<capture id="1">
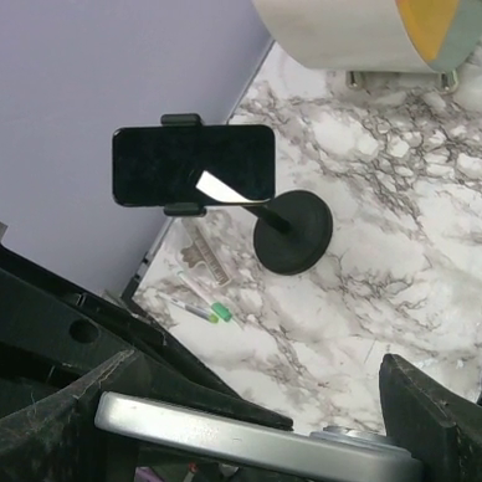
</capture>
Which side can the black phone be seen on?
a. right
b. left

b

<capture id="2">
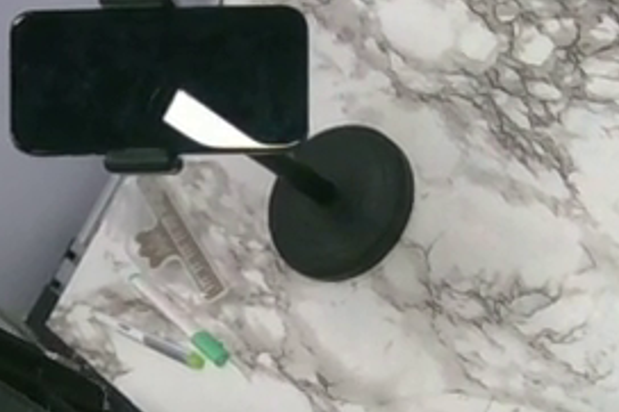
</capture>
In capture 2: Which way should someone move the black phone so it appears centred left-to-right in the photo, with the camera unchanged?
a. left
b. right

b

